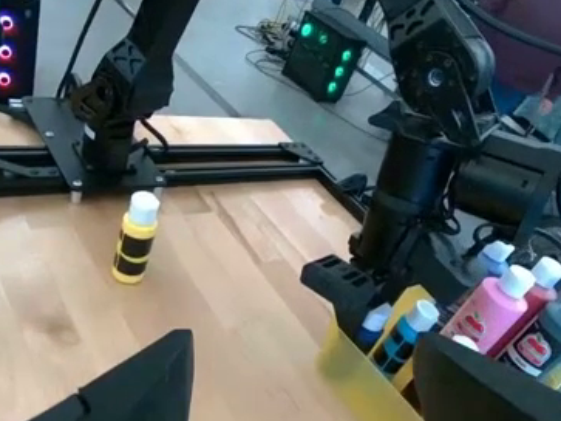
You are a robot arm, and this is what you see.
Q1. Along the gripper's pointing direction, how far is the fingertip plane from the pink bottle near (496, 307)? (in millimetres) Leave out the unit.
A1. 352

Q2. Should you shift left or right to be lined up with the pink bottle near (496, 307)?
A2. right

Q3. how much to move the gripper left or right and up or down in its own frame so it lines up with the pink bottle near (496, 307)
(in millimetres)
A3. right: 220 / down: 155

